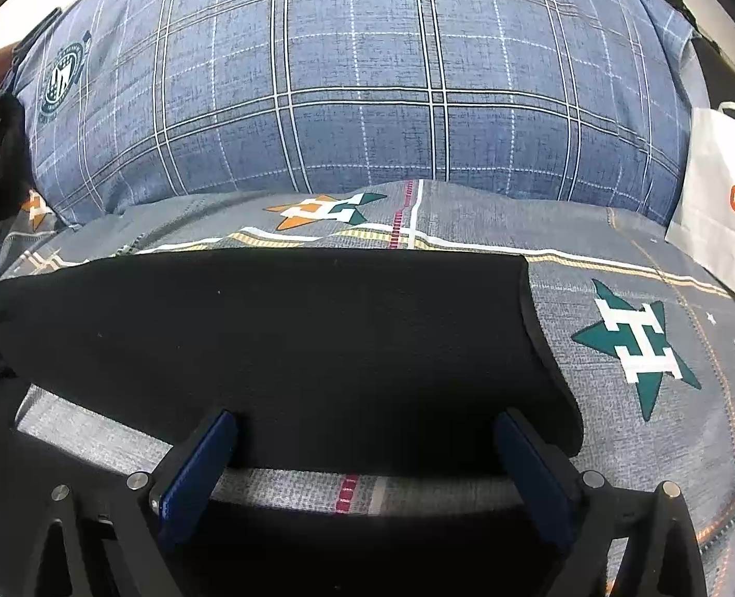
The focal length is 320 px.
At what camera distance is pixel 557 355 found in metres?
0.134

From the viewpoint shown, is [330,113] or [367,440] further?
[330,113]

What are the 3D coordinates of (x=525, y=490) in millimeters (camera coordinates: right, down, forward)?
(47, 55, 74)

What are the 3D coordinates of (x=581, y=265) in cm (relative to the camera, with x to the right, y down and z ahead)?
(15.2, -2.6, 19.1)

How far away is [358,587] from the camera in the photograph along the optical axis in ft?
0.226

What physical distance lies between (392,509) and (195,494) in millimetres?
63

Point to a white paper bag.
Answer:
[720,204]

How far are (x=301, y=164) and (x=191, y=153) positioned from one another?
0.133 meters

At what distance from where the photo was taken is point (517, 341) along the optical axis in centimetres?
12.4

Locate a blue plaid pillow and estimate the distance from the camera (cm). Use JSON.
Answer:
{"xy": [357, 85], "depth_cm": 26.9}

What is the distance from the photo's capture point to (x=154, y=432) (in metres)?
0.106

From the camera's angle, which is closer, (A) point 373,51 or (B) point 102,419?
(B) point 102,419

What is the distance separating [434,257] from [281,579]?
0.508 feet

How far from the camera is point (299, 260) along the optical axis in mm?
160

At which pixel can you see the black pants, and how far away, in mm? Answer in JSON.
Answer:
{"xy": [274, 350], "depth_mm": 124}

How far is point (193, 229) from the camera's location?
0.238 metres

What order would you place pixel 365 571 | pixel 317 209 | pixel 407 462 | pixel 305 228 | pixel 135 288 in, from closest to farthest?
1. pixel 365 571
2. pixel 407 462
3. pixel 135 288
4. pixel 305 228
5. pixel 317 209

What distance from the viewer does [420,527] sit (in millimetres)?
84

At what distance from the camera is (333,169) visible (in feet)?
1.049

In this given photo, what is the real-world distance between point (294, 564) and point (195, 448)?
49 millimetres
